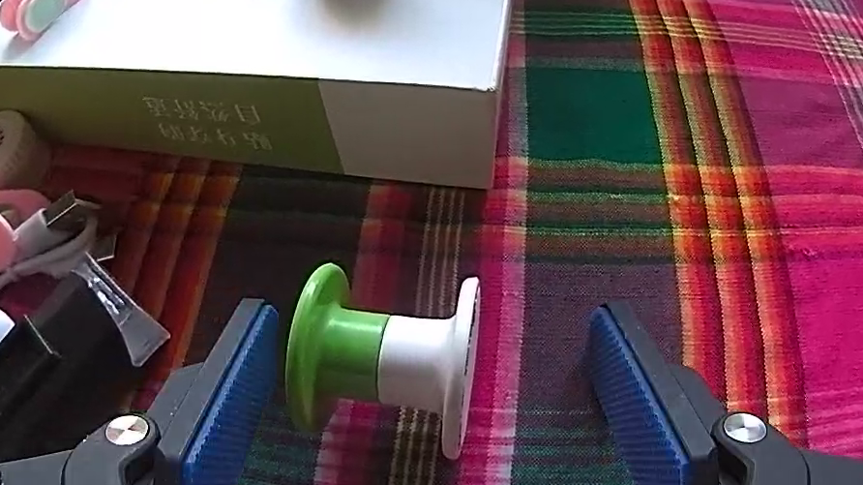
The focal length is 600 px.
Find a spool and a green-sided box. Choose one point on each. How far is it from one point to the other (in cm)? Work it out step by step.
Spool: at (393, 359), depth ≈ 9.8 cm
Green-sided box: at (204, 41), depth ≈ 19.0 cm
Gap across the image ≈ 10.2 cm
Depth gap = 19.0 - 9.8 = 9.2 cm
Straight-line distance = sqrt(gap across the image^2 + depth gap^2) = sqrt(10.2^2 + 9.2^2) = 13.7 cm
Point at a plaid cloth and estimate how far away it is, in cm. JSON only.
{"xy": [774, 128], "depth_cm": 15.4}
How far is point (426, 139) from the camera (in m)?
0.134
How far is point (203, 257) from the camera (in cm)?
14.1
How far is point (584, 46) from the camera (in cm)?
17.7
